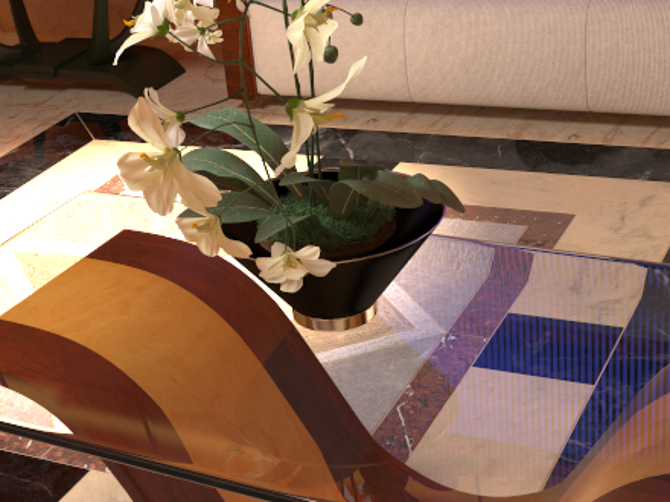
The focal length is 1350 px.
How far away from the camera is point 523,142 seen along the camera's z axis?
389cm

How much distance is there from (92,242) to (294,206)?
50cm

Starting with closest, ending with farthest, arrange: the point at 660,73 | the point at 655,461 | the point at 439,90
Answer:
the point at 655,461 < the point at 660,73 < the point at 439,90

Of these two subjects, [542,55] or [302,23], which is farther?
[542,55]

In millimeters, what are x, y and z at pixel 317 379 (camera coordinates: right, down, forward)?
(-25, 170, 1805)

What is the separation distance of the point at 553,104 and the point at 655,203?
23.3 inches

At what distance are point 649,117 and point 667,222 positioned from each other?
731mm

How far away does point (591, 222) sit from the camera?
3360 mm

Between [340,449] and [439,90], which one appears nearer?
[340,449]

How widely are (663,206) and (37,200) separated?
5.57 feet

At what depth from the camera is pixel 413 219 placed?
1.96 metres

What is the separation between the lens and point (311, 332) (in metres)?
1.93

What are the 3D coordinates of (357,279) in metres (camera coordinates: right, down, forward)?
(0.03, 0.04, 1.81)

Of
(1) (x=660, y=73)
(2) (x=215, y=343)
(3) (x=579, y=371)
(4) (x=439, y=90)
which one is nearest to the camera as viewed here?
(3) (x=579, y=371)

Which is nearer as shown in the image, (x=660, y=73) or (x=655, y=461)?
(x=655, y=461)

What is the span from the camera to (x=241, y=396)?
1.78 metres

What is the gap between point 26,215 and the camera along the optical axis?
12.2ft

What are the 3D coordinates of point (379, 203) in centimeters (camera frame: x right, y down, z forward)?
(6, -7, 184)

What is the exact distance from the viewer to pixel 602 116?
403 cm

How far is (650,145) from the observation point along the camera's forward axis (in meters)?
3.79

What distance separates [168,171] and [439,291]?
2.01 feet

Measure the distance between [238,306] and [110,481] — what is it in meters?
0.65

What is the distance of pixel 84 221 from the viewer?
2364mm
